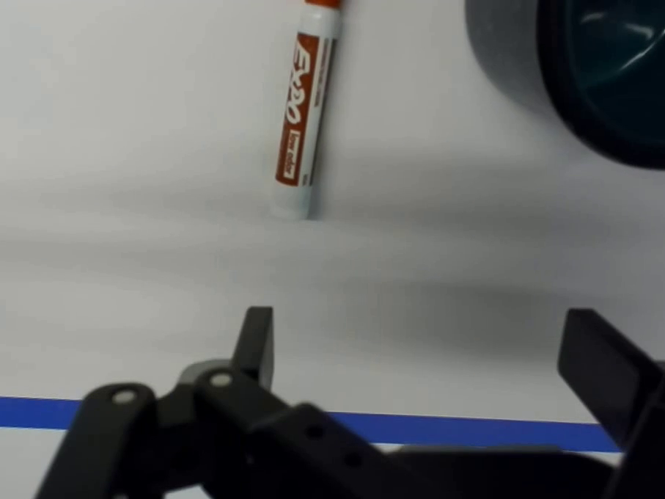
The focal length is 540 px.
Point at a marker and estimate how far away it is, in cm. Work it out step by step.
Pixel: (305, 111)
Edges: (284, 103), (323, 109)
Size in pixels = sqrt((323 - 284)^2 + (109 - 103)^2) = 39 px
Real size: about 1.7 cm
Depth = focal length * real size / size in pixels = 540 * 1.7 / 39 = 23.5 cm
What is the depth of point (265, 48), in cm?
23.3
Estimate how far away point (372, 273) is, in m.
0.284
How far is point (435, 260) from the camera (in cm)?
28.1
